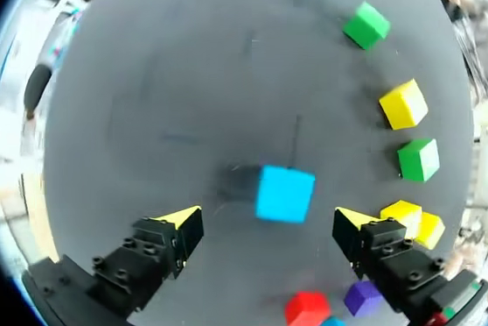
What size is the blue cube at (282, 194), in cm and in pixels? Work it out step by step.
Actual size ≈ 3.2 cm
Endpoints: (258, 190), (310, 199)
Size in the image = √((310 - 258)² + (199 - 190)²) = 53 px
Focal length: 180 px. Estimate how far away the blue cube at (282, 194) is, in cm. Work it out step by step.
Depth = focal length × actual size / size in the image = 180 × 3.2 / 53 = 10.9 cm
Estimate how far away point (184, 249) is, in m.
0.076
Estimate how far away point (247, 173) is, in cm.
13.3
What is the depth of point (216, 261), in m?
0.128
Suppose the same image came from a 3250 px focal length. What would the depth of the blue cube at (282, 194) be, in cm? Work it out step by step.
Depth = focal length × actual size / size in the image = 3250 × 3.2 / 53 = 196.2 cm
